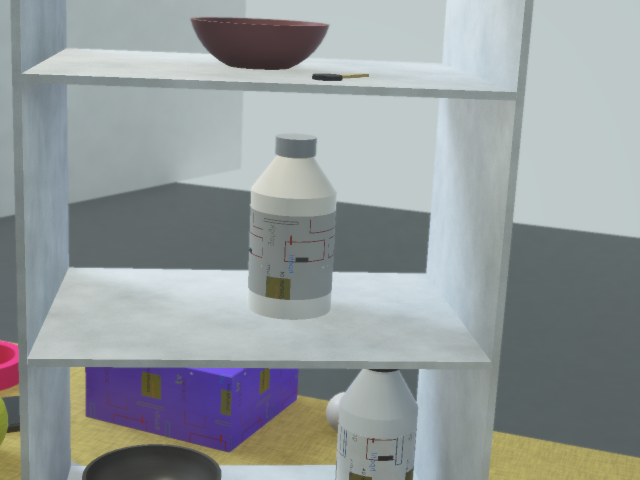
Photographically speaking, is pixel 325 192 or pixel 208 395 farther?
pixel 208 395

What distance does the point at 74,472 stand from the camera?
900 millimetres

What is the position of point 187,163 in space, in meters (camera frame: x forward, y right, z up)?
(5.825, -0.733, 0.423)

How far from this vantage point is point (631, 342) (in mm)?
3495

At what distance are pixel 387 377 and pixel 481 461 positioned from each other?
10.7 cm

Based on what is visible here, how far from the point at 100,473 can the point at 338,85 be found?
40.1 cm

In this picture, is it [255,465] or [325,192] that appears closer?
[325,192]

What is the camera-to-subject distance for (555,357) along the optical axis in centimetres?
331.7

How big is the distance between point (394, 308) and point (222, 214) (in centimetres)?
428.5

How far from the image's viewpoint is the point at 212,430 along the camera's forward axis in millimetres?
965

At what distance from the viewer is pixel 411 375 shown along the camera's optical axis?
10.190 feet

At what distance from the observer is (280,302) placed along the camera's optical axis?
2.496 feet

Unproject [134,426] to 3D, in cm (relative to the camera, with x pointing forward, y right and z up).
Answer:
(100.1, -17.6, -17.7)

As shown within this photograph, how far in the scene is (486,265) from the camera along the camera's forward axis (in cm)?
71.5

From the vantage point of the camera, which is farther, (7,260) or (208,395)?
(7,260)

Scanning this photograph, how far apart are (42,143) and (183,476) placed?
318 mm

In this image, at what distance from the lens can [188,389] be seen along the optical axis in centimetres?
96.7
